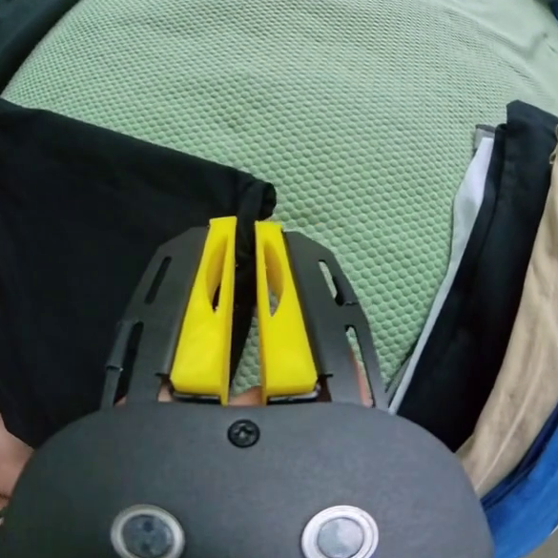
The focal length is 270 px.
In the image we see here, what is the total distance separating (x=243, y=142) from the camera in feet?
0.633

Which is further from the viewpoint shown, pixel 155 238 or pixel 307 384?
pixel 155 238

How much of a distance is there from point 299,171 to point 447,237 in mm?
134

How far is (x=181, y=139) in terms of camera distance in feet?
0.622

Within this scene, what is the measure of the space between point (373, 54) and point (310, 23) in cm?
7.9

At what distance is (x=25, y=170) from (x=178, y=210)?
0.559 ft

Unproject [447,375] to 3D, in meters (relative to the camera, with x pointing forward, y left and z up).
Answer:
(0.149, -0.107, -0.064)

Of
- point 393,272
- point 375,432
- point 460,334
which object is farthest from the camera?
point 393,272

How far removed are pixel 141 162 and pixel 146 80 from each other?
102 millimetres

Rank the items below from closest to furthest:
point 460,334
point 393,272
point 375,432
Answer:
point 375,432, point 460,334, point 393,272

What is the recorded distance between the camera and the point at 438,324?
17.3 centimetres

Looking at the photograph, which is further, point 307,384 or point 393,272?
point 393,272

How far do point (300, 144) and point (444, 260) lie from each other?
0.492ft

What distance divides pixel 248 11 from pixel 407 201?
26.8 centimetres

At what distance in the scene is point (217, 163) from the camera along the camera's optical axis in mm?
180

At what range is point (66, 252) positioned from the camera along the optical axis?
169 millimetres

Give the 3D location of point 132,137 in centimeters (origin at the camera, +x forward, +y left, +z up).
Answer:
(17.4, 11.9, 11.1)

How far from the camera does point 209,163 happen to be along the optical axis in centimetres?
17.8

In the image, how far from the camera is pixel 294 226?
0.191m

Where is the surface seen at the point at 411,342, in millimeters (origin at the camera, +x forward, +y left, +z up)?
(191, -101, -51)

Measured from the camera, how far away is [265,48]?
198 mm

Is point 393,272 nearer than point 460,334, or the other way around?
point 460,334

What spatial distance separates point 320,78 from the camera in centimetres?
19.9
